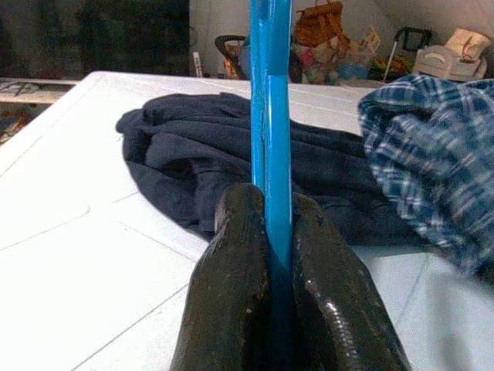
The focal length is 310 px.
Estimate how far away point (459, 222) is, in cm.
21.4
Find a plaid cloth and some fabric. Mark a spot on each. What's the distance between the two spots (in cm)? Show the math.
Plaid cloth: at (428, 127), depth ≈ 23.5 cm
Fabric: at (187, 142), depth ≈ 24.8 cm
Gap across the image ≈ 18.4 cm
Depth gap = 24.8 − 23.5 = 1.3 cm
Distance = √(gap across the image² + depth gap²) = √(18.4² + 1.3²) = 18.4 cm
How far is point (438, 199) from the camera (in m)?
0.227
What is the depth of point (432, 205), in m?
0.228
